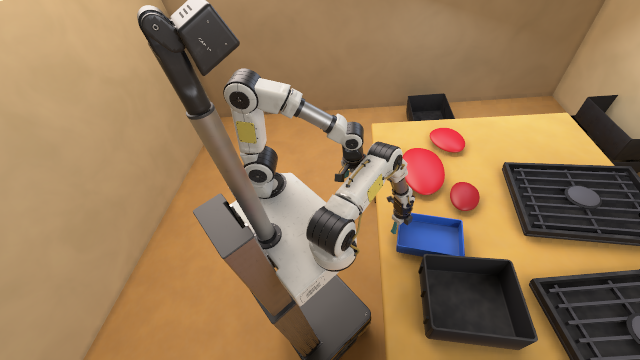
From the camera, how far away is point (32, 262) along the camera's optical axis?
152.8 centimetres

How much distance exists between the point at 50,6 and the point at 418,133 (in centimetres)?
238.1

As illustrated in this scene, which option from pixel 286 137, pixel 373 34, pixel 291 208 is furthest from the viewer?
pixel 286 137

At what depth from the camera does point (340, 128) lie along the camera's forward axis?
723 millimetres

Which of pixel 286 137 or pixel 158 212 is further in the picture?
pixel 286 137

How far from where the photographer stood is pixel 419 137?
1.642 meters

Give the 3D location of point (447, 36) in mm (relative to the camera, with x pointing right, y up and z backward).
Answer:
(1227, 1380, -2599)

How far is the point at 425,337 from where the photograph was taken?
0.950 meters

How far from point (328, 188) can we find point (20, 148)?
79.30 inches

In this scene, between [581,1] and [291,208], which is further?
[581,1]

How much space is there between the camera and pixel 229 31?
408mm

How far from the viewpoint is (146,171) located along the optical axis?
235.0 centimetres

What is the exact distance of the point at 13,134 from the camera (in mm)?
1458

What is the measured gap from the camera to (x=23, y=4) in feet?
4.973

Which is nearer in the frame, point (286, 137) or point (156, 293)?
point (156, 293)

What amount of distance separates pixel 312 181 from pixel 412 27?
1745mm

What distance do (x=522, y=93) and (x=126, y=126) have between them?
12.745 ft

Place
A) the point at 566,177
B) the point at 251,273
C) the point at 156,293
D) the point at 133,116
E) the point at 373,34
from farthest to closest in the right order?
the point at 373,34, the point at 133,116, the point at 156,293, the point at 566,177, the point at 251,273

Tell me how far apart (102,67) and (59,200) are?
995 mm

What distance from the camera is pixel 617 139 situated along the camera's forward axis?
197.4 cm

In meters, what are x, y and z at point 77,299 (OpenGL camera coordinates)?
(-1.581, -0.779, -1.761)

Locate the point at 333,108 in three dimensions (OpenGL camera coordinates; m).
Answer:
(0.165, 0.876, -3.309)

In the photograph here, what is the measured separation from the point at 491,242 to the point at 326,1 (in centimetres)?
240.5
